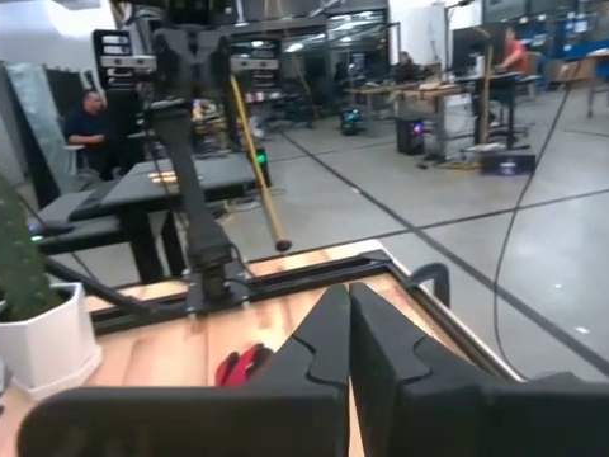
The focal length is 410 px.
Find the depth of the glove at (239, 366). No need to be exact.
Answer:
0.6 m
Can you tell how far pixel (256, 34) is from the camera? No need to be exact.
Answer:
0.4 m
Please report the distance between the lens and pixel (20, 353). No need to be exact.
Answer:
0.6 m
Tell me how far into the scene pixel (445, 81) sits, measured from the camera. No need to be exact.
Answer:
5.3 m
Distance of the glove at (239, 366) relative to pixel (445, 81)? No need to be exact.
Answer:
5.5 m
In the actual world, pixel (20, 353) is how far from pixel (50, 155)? No need to be exact.
Answer:
5.0 m
Looking at this photo, what's the depth of pixel (530, 329)? No need to be exact.
Answer:
2.0 m
distance camera pixel (449, 187)
No need to be exact.
Answer:
4.1 m
